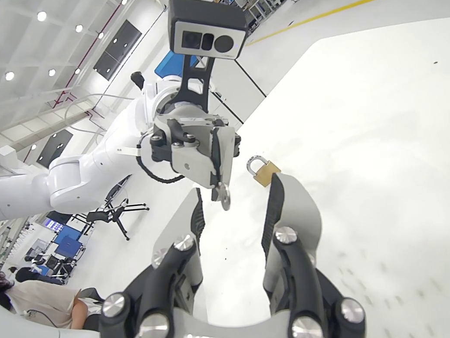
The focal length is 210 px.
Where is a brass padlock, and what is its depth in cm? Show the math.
Location: (264, 170)
Edges: (253, 178), (269, 160)
Apparent size = sqrt((269 - 253)**2 + (178 - 160)**2) = 24 px
Actual size ~ 4.4 cm
Distance from the camera = focal length * actual size / apparent size = 210 * 4.4 / 24 = 38.5 cm
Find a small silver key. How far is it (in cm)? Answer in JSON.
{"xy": [225, 196], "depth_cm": 16.1}
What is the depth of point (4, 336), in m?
0.272
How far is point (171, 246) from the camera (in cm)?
8.8
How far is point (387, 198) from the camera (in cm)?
21.8
